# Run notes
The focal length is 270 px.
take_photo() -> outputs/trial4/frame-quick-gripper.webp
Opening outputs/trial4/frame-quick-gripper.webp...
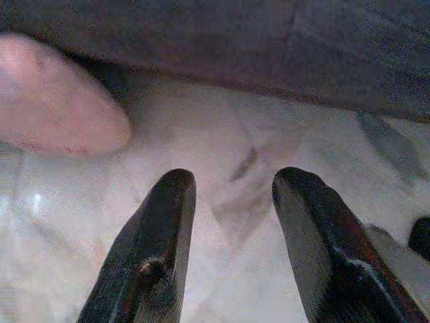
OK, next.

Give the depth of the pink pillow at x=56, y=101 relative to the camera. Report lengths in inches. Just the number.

18.1

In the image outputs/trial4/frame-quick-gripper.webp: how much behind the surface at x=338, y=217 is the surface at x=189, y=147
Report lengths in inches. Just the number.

24.8

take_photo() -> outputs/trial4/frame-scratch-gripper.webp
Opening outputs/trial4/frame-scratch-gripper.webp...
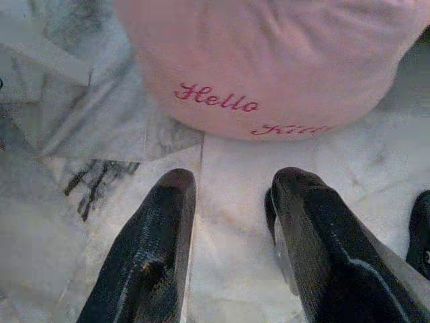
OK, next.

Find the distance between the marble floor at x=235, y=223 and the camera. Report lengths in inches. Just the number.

24.9

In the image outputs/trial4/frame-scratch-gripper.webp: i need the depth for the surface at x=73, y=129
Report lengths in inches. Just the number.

27.2

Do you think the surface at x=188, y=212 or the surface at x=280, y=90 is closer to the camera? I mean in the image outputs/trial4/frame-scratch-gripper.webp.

surface at x=188, y=212

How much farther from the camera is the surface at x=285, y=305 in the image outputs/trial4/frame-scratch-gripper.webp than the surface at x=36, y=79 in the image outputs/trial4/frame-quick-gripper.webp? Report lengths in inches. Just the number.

7.9

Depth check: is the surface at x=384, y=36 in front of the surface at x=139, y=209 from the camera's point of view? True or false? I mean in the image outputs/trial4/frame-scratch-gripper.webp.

false

